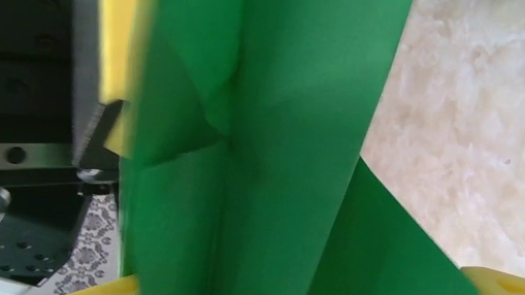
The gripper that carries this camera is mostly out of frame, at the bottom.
- finger alignment to the green paper seen at column 280, row 263: Left 8 mm and up 13 mm
